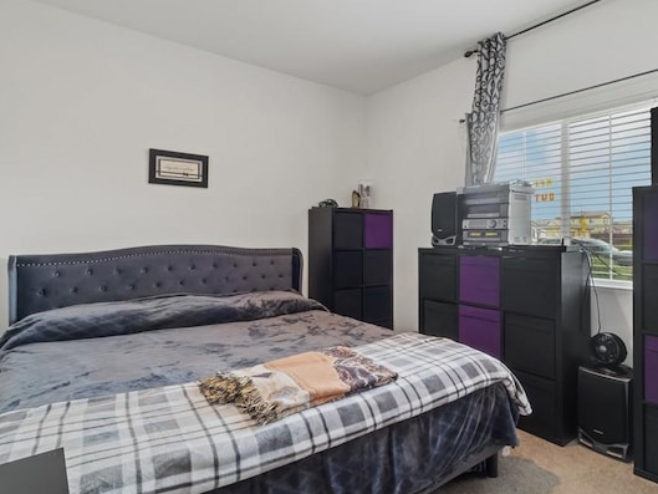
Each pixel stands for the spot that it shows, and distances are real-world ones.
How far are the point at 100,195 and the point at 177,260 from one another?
0.72 metres

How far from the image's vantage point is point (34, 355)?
209cm

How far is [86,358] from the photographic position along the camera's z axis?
6.57ft

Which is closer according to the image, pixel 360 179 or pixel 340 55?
pixel 340 55

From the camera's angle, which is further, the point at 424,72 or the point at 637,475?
the point at 424,72

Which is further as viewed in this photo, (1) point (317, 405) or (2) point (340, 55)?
(2) point (340, 55)

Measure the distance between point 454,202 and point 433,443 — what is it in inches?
78.2

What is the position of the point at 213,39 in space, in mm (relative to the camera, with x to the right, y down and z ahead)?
(-937, -1691, 3304)

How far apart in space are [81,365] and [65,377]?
0.60 feet

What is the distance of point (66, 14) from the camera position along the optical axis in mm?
2934

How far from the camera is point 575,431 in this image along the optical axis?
248cm

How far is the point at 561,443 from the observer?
7.85 feet

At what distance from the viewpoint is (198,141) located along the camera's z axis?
347cm

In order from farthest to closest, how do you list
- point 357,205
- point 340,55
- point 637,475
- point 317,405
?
point 357,205 → point 340,55 → point 637,475 → point 317,405

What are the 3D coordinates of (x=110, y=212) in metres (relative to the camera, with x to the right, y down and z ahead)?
(-1.66, -0.26, 3.10)

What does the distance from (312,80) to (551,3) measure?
2.22 metres

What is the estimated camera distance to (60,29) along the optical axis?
2.91m

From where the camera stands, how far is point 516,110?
3159 mm

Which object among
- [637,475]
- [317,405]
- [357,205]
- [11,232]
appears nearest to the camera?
[317,405]

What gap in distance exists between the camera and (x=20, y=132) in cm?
279

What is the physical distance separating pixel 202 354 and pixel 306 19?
8.02 feet

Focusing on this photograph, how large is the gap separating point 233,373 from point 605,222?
2.60 meters

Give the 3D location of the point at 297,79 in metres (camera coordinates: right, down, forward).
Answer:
(-0.31, -1.70, 4.05)
